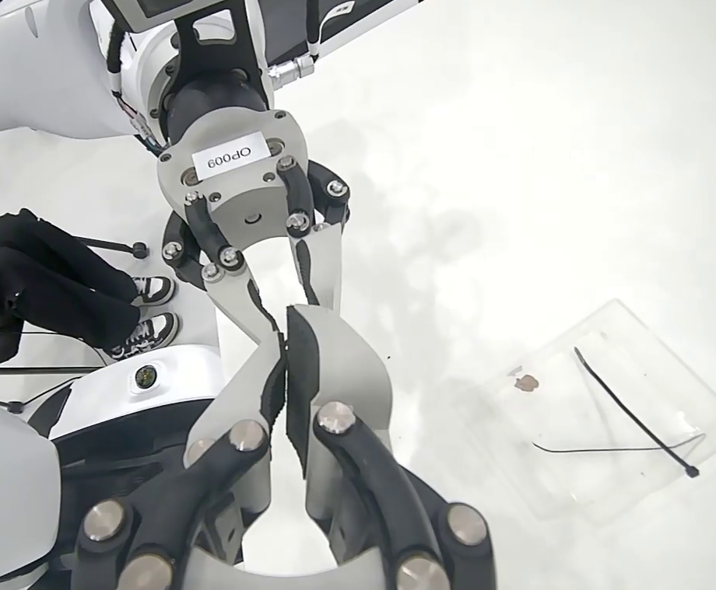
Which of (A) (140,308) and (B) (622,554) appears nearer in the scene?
(B) (622,554)

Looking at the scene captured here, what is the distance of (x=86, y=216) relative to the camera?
4.559 ft

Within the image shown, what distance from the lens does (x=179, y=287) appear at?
112.9 centimetres

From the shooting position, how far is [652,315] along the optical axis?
0.265m

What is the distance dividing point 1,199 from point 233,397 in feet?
8.101

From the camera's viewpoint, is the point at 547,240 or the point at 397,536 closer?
the point at 397,536

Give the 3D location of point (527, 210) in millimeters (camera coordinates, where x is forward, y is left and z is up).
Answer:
(312, -131, 66)

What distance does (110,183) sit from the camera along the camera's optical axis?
4.637 feet

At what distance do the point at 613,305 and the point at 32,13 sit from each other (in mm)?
425

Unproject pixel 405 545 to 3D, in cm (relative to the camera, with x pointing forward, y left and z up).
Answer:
(6.3, -0.8, -4.2)

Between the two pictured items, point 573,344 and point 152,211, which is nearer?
point 573,344

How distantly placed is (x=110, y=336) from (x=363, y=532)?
1.135 m

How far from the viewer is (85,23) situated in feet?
0.694

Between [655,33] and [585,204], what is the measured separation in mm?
179

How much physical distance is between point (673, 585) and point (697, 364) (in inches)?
5.10

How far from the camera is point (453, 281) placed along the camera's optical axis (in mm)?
311

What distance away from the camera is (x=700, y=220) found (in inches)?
10.82

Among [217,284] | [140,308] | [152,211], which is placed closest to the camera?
[217,284]

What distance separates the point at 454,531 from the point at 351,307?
0.870ft

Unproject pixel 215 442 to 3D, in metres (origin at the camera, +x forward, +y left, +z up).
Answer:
(0.078, 0.031, -0.032)

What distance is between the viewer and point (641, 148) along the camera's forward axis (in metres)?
0.302

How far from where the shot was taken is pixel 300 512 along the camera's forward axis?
0.930ft

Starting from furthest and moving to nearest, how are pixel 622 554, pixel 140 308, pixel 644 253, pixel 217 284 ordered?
1. pixel 140 308
2. pixel 644 253
3. pixel 622 554
4. pixel 217 284
